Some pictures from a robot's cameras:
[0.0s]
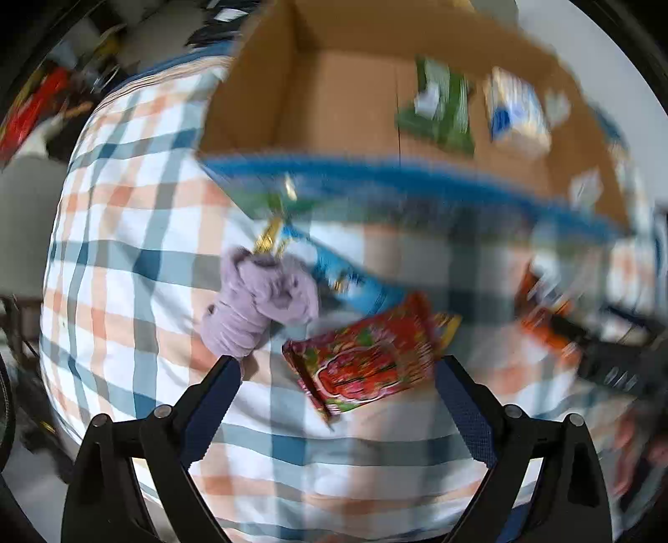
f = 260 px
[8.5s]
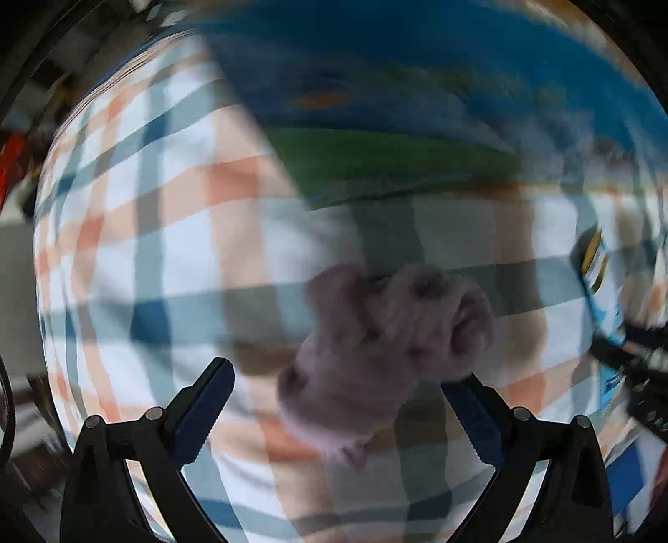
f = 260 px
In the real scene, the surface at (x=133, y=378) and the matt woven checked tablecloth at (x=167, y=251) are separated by 94 mm, point to point.
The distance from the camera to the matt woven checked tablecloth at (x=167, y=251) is 119 mm.
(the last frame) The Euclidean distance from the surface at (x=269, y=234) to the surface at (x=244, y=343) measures 54 mm.
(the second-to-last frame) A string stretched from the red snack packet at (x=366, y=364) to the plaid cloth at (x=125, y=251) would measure 254 mm.
